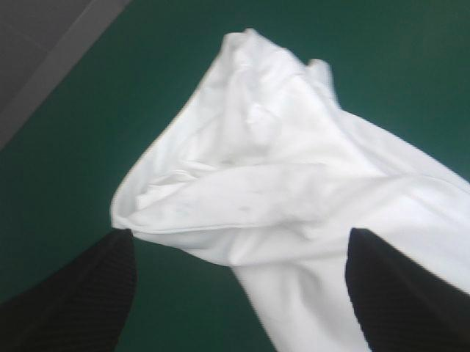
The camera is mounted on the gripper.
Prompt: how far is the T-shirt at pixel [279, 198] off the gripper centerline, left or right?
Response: 3.3 centimeters to the right

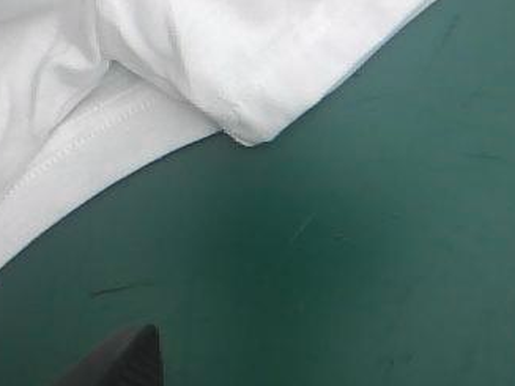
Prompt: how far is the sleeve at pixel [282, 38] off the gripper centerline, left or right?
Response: 1.7 centimeters to the left

